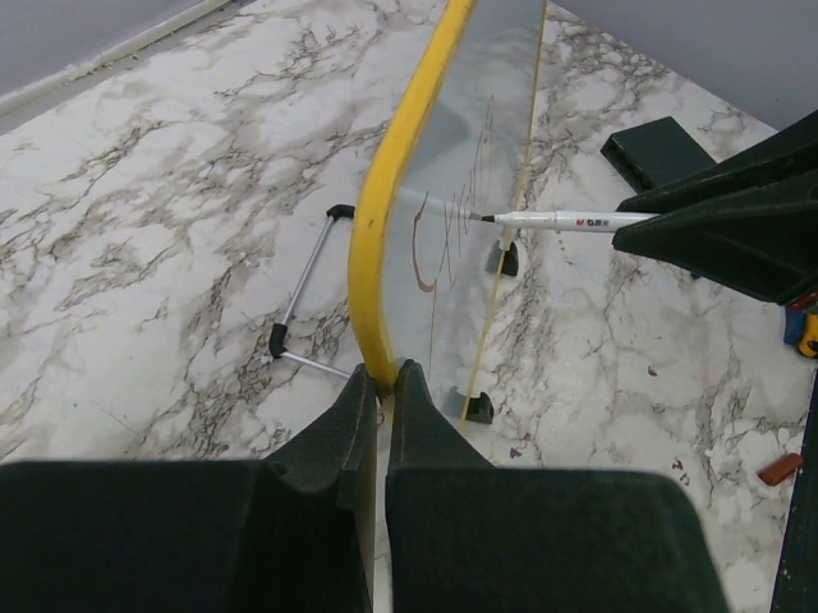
Q: The marker at pixel (538, 220) — how far ahead of the fingertips along the approach axis? Round it.
A: 11 centimetres
Q: Which side would I find the marker at pixel (538, 220) on relative to my fingers, left or right?
A: Right
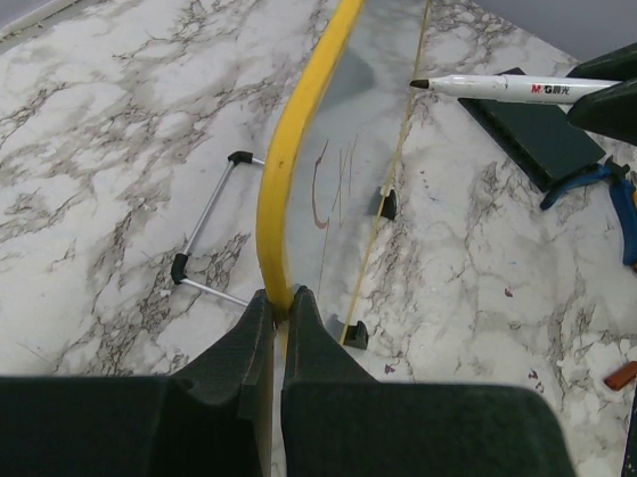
Q: The marker at pixel (505, 88) — how far ahead of the fingertips along the approach axis? Round it.
A: 7 centimetres
Q: Which side would I find the marker at pixel (505, 88) on relative to my fingers, left or right?
A: Right
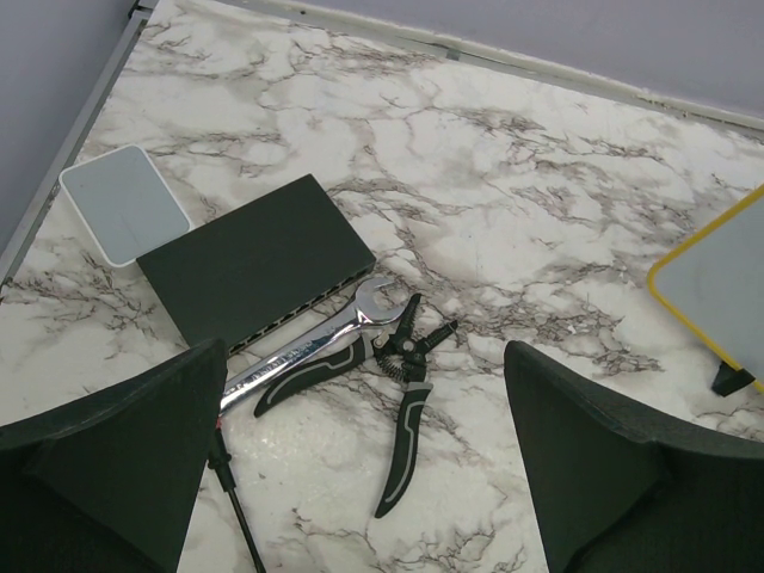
Q: The wrench at pixel (362, 313) — how far ahead of the fingertips along the approach axis? Round it.
A: 15 centimetres
Q: Which side would I find the wrench at pixel (362, 313) on relative to my fingers, left or right?
A: Left
